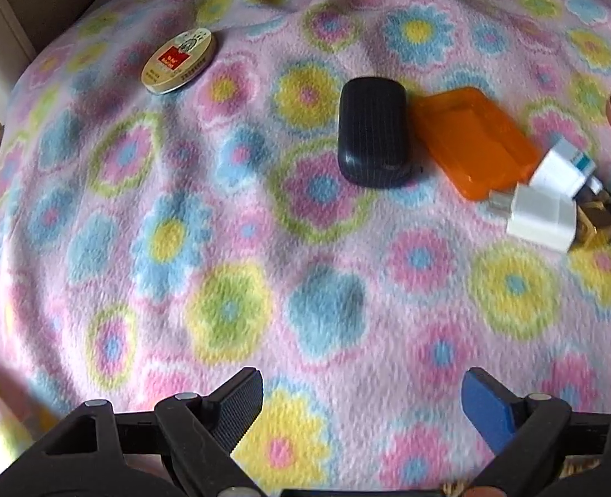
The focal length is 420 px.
Can you see a round tin?

yes

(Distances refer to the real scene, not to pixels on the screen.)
What's the as-the-crow-flies distance from point (19, 314) to point (544, 48)?

0.472 metres

depth from camera for the flowered blanket @ (260, 271)

0.231 metres

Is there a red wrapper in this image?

no

Let me know the depth of the orange box @ (474, 140).

0.243 metres

Is there a dark case in this image?

yes

Does the camera see point (169, 315) from a shorter distance than point (371, 25)?

yes

